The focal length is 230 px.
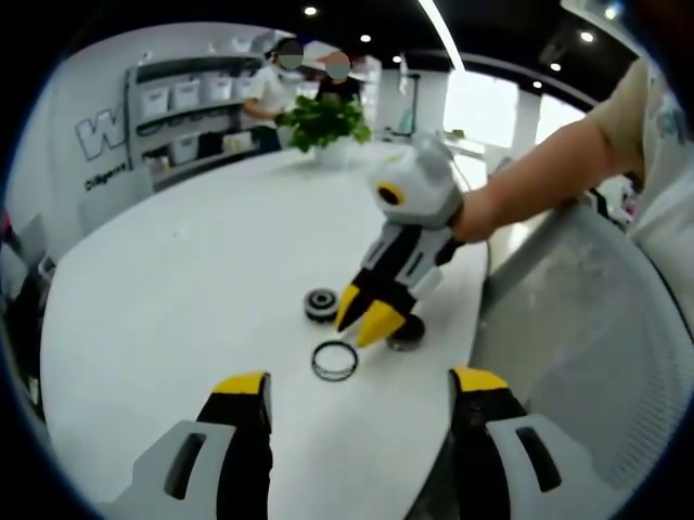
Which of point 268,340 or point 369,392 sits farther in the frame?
point 268,340

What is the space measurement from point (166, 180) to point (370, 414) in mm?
2705

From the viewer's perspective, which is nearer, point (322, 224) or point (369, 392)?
point (369, 392)

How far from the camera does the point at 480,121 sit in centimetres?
367.0

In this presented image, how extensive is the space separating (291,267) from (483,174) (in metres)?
1.155

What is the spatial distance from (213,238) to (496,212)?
1.530 feet

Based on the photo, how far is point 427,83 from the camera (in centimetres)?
375.1

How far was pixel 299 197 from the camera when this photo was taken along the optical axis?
0.563 metres

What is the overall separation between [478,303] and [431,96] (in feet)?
17.855

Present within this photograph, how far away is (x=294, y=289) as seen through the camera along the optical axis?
0.953 ft

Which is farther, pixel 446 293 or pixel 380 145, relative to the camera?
pixel 380 145

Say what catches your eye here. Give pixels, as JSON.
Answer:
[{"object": "ring", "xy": [334, 361]}]

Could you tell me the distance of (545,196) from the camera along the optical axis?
0.176 meters

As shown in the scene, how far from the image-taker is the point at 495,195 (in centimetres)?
20.4

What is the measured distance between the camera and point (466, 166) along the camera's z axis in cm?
116.3

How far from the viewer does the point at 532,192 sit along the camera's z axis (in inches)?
7.09

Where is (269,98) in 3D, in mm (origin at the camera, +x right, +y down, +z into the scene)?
(-578, -1129, 1164)

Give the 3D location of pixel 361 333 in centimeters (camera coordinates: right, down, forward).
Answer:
(0.5, 6.0, 19.9)
